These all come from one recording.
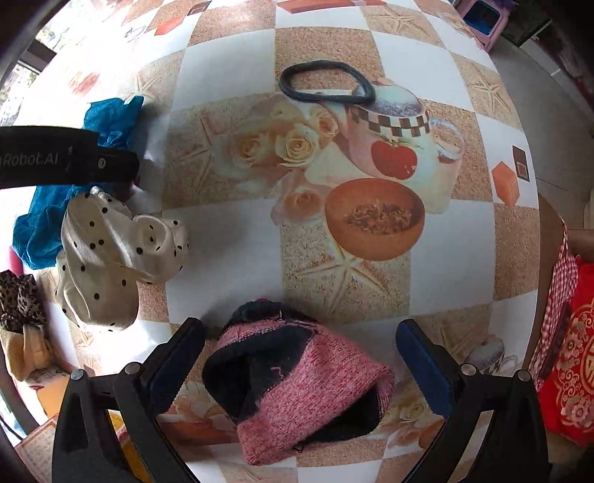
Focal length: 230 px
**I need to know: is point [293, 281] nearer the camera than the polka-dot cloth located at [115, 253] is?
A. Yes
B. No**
B

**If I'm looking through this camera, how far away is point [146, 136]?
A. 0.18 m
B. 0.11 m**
B

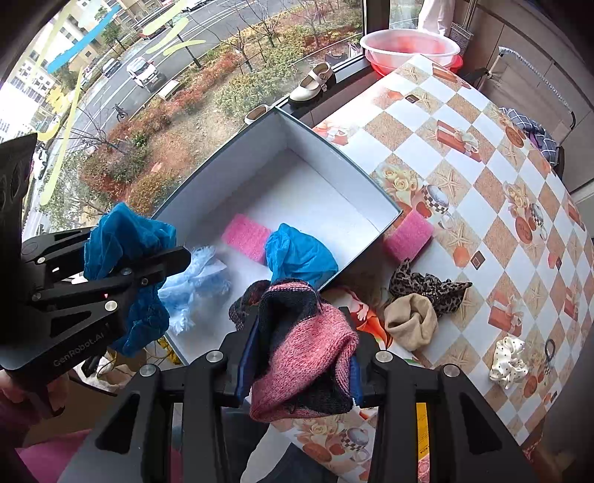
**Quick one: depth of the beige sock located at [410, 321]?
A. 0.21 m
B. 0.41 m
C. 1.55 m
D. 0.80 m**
A

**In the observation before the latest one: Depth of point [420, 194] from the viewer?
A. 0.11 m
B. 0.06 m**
A

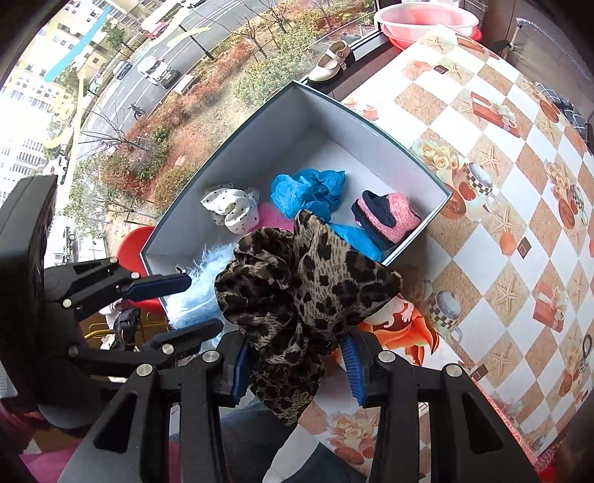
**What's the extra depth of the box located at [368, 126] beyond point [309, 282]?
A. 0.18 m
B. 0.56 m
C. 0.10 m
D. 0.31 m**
C

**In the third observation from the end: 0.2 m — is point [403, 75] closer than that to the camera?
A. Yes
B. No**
A

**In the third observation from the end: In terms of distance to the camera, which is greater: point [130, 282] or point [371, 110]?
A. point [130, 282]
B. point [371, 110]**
B

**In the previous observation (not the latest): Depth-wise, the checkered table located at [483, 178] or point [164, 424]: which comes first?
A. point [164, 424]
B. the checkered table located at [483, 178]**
A

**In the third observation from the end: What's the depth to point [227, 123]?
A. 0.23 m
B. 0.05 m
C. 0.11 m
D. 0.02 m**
C

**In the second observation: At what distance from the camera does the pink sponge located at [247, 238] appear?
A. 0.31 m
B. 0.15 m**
A

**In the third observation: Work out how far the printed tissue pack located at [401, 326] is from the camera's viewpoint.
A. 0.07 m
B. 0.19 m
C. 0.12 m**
B

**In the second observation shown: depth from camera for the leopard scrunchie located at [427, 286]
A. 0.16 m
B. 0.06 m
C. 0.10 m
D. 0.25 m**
D

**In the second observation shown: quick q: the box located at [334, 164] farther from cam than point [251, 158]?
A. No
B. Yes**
A

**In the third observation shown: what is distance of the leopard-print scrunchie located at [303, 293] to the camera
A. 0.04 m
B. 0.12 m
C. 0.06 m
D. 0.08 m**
D

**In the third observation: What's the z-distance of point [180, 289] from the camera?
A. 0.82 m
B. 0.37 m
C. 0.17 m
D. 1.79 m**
C

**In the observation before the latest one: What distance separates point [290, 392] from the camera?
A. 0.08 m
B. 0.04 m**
A

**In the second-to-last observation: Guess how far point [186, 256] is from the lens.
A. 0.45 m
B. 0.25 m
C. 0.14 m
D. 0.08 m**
C

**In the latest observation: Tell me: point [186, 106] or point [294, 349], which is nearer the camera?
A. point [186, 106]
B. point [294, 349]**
B

